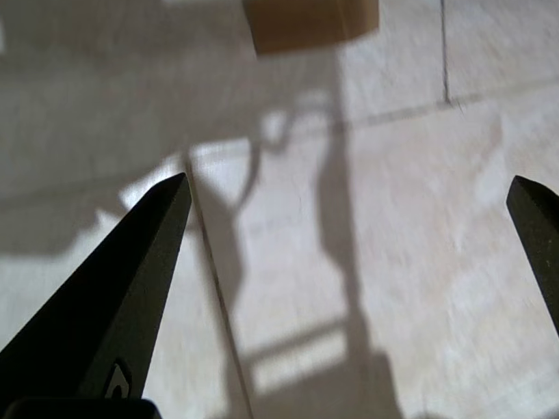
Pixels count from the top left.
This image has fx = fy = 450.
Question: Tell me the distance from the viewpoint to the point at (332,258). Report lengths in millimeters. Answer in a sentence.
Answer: The camera sees the point at (332,258) at a depth of 334 mm.

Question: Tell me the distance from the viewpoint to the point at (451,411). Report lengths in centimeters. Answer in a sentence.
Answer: The point at (451,411) sits 42.5 cm from the camera.

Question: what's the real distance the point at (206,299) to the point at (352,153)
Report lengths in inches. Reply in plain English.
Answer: Straight-line distance, the point at (206,299) to the point at (352,153): 5.7 in.

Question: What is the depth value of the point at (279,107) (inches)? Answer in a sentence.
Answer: The distance between the lens and the point at (279,107) is 11.4 in.

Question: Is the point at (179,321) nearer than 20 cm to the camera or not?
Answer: nope

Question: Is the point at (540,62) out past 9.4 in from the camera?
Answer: yep

